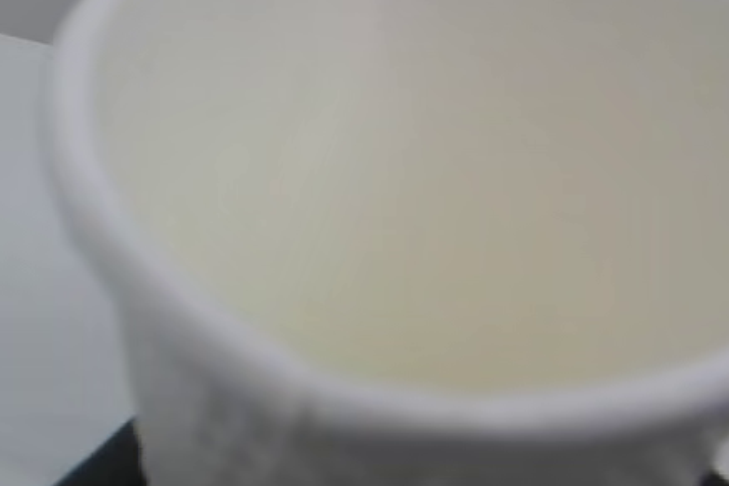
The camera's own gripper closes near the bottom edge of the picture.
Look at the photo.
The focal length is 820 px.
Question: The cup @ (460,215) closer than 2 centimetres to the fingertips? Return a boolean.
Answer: false

